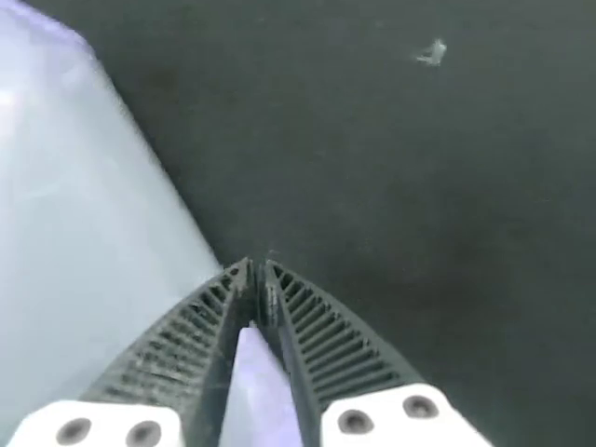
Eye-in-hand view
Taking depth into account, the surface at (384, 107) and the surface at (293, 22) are 3.1 in apart.
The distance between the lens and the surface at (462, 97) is 9.6 in.
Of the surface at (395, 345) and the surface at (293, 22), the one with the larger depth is the surface at (293, 22).
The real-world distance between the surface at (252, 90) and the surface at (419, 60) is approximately 4.0 in.
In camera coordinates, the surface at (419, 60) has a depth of 9.9 in.
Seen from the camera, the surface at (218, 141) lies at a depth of 8.7 in.
